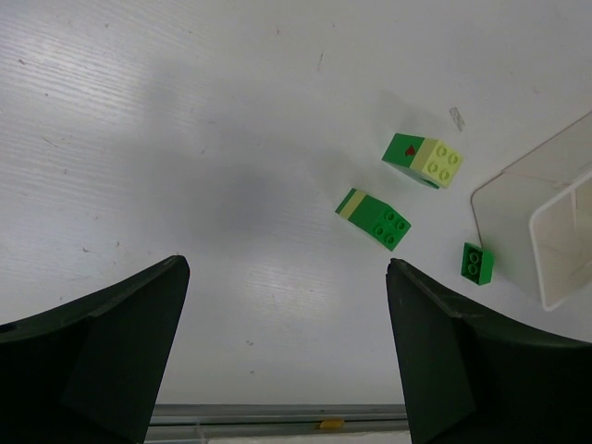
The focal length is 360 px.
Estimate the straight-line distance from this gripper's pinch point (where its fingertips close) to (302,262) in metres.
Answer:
0.24

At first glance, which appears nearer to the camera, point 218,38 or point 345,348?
point 218,38

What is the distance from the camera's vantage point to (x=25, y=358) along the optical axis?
6.4 cm

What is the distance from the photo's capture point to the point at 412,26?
0.35 m

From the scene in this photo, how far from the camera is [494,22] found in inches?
14.89

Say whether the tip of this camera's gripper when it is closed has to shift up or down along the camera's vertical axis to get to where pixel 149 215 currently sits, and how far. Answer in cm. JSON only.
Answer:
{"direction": "up", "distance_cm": 2.6}

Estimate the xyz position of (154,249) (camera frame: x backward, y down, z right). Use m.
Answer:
(-0.331, 0.022, -0.129)

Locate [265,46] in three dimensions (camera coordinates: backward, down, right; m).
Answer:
(-0.309, -0.153, -0.026)

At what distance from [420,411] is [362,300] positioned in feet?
1.10

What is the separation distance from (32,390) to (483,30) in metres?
0.46

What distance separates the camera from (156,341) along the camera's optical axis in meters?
0.12

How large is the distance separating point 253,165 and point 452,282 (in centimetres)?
31.3

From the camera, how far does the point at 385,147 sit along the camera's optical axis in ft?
1.25

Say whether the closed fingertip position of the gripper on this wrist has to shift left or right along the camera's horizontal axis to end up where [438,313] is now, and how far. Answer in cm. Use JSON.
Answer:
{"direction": "right", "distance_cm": 4.1}

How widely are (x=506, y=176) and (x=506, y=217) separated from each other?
69 millimetres

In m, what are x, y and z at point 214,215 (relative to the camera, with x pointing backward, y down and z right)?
(-0.340, -0.010, -0.076)

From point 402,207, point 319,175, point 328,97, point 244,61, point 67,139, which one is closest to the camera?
point 67,139

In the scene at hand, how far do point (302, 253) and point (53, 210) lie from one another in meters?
0.23

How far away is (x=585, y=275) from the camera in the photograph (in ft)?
1.40

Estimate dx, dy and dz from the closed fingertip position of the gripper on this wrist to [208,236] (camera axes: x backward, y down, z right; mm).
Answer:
(-195, -6, -77)

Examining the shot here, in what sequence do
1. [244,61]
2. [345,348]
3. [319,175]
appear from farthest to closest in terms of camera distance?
[345,348], [319,175], [244,61]

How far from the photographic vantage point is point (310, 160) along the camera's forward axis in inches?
14.02

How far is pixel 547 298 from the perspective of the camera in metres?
0.41

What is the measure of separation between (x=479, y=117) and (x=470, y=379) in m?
0.41

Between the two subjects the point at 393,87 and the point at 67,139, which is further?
the point at 393,87

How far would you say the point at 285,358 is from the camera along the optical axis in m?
0.42
